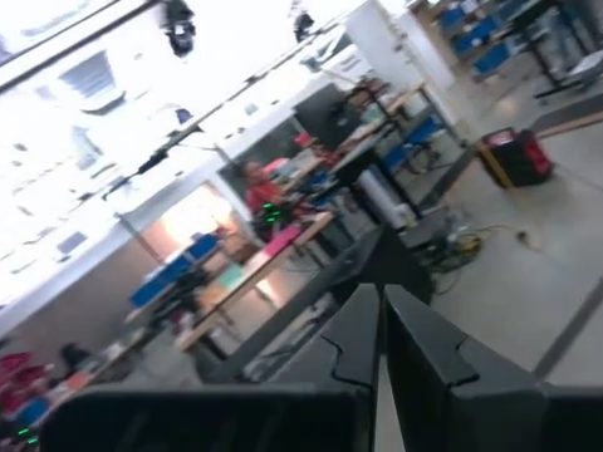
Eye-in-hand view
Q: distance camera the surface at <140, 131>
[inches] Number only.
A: 174.3
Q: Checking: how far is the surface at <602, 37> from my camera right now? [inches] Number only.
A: 149.3
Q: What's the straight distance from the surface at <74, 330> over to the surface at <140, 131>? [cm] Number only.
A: 230.9
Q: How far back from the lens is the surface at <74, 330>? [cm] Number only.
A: 471.3
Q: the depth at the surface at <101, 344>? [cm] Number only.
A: 478.4
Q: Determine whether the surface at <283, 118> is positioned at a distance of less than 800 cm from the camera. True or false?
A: true
